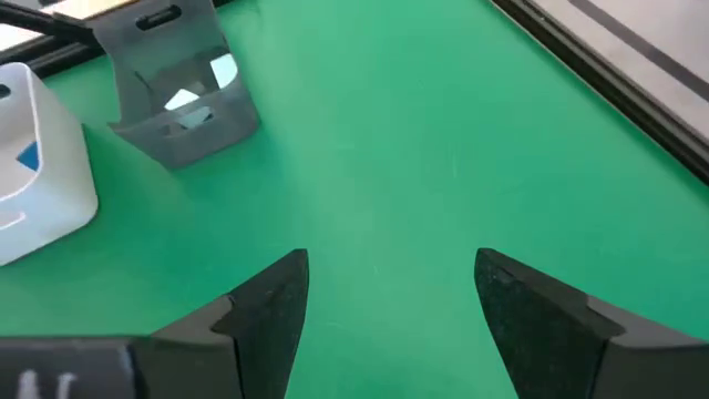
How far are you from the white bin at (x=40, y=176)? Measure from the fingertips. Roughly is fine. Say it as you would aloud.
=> Thirty-five centimetres
